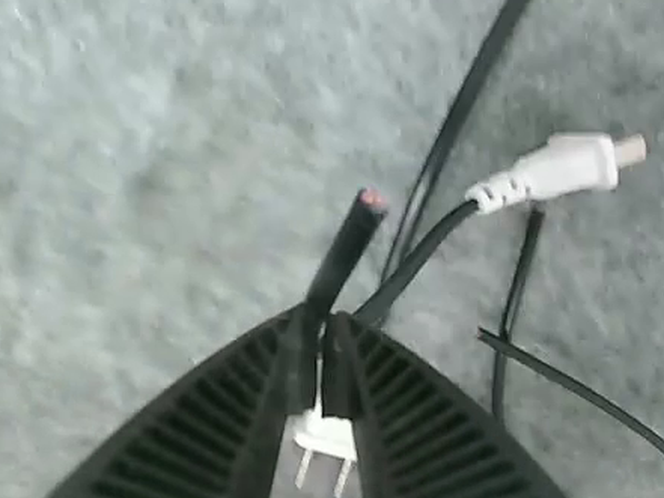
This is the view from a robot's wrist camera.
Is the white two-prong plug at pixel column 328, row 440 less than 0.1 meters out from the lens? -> no
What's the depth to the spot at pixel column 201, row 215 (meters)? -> 0.205 meters
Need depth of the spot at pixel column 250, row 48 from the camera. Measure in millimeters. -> 193 millimeters
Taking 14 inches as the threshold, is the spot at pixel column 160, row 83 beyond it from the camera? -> no
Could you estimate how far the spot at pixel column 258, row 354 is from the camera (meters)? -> 0.115 meters
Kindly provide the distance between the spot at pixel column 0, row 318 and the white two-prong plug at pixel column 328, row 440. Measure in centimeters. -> 10.7 centimeters
